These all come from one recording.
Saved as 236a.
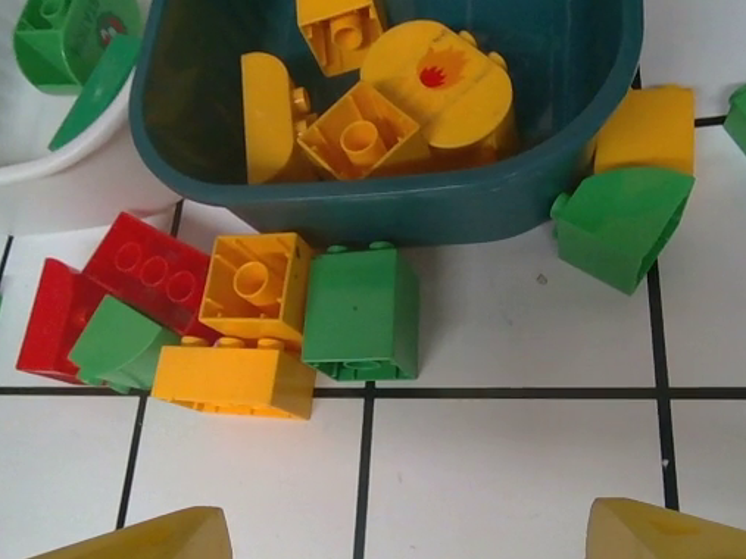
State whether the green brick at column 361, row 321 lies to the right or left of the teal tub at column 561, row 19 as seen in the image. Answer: left
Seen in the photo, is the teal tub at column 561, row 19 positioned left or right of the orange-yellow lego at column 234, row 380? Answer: right
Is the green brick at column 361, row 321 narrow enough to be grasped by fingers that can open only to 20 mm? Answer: No
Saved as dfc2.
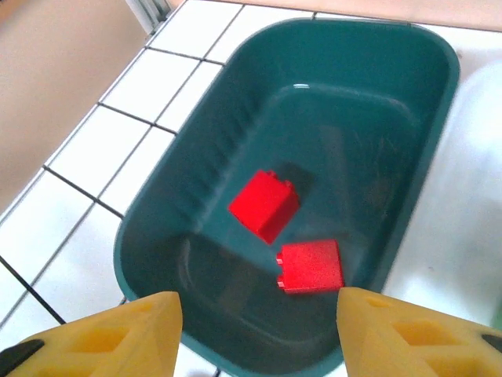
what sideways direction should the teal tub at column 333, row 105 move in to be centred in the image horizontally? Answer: left
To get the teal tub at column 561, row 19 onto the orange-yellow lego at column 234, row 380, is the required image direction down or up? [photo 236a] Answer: down
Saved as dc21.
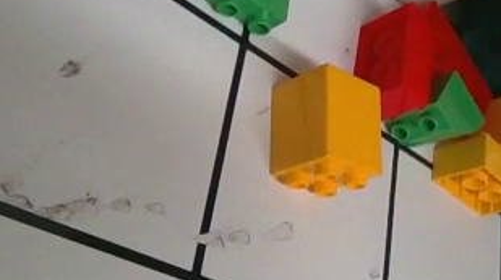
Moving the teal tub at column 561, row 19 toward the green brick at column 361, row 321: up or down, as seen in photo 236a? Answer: down
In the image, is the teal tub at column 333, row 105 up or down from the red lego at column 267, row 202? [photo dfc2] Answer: up
